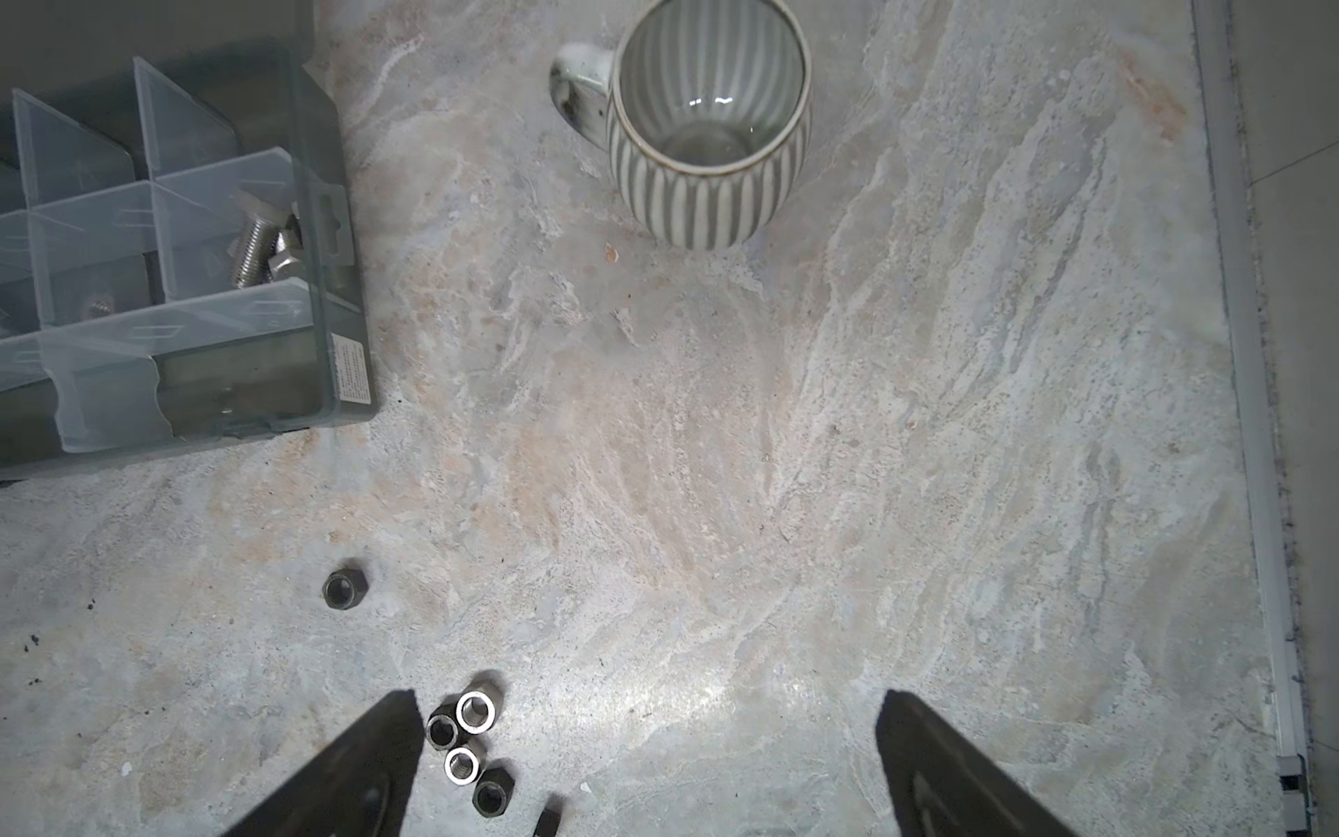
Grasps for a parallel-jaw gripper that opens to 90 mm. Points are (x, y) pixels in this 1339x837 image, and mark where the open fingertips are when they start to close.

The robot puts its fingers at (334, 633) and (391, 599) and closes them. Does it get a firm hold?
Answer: No

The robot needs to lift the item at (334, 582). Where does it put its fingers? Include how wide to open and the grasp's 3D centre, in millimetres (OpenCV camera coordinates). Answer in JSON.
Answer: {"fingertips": [[338, 552], [361, 624]], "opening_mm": 44, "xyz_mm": [-185, 80, 295]}

